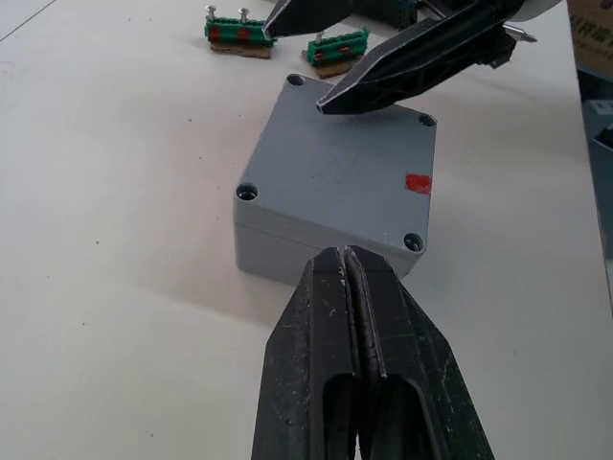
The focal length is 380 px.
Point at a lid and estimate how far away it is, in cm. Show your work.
Position in the image: (342, 173)
Opposite edges: (257, 146), (429, 198)
Size in the image = sqrt((429 - 257)^2 + (198 - 146)^2) = 180 px
True size ≈ 6.8 cm
Depth = focal length * true size / size in the image = 380 * 6.8 / 180 = 14.4 cm
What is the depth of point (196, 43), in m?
0.26
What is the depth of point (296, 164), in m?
0.14
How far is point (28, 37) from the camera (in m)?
0.23
